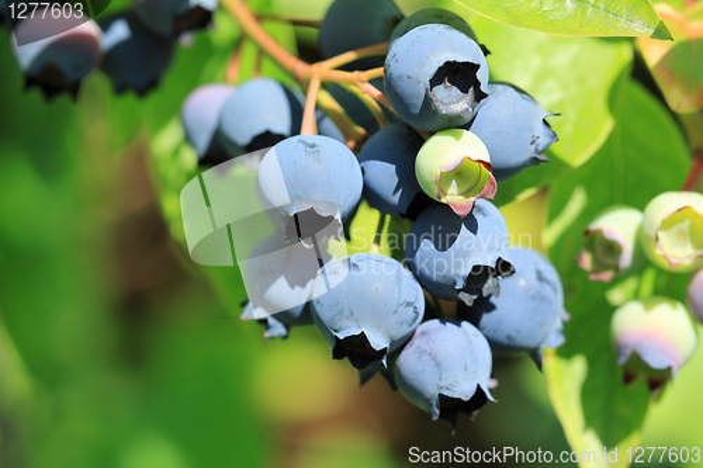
Q: Is the blueberry at (522,308) more in the foreground than pixel (190,20)? Answer in JSON.
A: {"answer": true}
Q: Would you say pixel (355,269) is behind the green leaf at (588,305), depth-wise, from the camera's view? Answer in JSON.
A: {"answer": false}
Q: What's the camera's distance to the unripe green berry at (653,338), in centimeters? Answer in JSON.
A: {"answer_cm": 13.9}
Q: how about pixel (288,250), is it farther than 29 cm from the camera
Answer in JSON.
A: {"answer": false}
